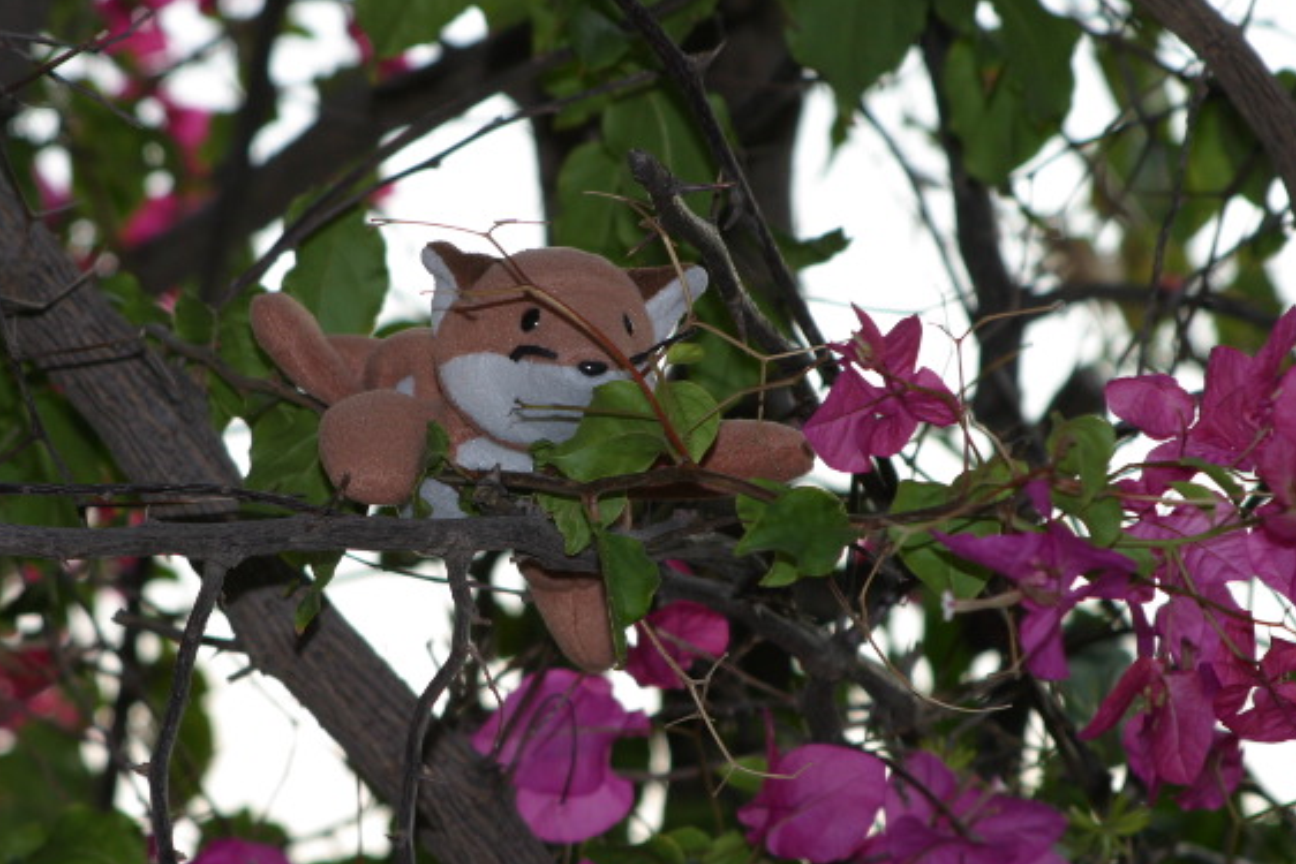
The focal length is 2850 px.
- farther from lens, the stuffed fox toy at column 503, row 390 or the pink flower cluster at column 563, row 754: The pink flower cluster
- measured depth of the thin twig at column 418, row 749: 59 centimeters
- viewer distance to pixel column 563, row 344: 57 centimeters
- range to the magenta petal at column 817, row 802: 69 centimeters
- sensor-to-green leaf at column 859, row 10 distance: 78 centimeters
